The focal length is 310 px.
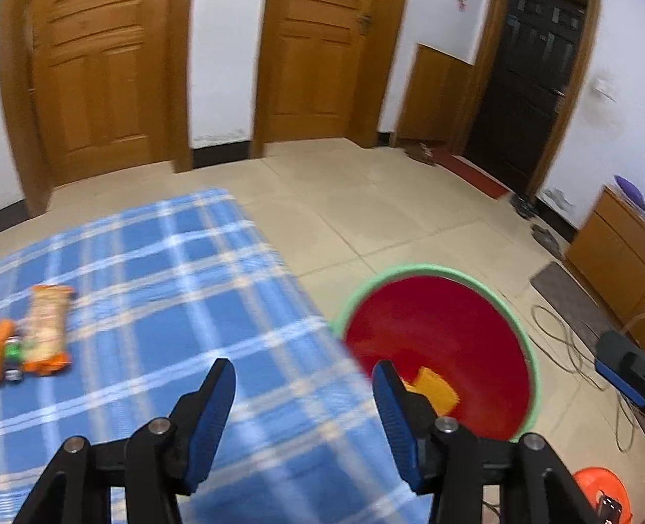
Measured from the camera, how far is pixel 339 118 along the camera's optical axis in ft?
7.036

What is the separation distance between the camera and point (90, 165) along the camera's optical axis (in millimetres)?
1375

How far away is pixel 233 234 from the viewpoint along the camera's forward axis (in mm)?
330

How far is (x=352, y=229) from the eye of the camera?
1.358 m

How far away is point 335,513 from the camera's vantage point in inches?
5.69

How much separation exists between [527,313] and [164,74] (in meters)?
2.137

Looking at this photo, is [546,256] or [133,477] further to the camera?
[546,256]

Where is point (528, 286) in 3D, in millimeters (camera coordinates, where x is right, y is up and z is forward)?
(1026, -99, 1291)

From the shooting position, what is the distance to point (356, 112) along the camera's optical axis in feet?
6.960

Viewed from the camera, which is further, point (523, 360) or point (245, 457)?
point (523, 360)

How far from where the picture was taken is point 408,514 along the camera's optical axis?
0.479ft

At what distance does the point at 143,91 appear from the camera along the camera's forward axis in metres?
1.298

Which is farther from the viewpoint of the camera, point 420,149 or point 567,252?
point 420,149

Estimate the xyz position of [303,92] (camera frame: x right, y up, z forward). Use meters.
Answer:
(-0.112, 1.142, 1.856)

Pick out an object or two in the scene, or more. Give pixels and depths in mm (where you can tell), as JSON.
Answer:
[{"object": "wooden cabinet", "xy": [629, 255]}, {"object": "blue plaid tablecloth", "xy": [190, 306], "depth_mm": 248}, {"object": "snack wrapper", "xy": [47, 329], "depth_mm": 175}]

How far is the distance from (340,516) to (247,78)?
174.6 cm

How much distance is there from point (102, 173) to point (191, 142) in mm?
606

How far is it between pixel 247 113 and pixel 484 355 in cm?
165.0
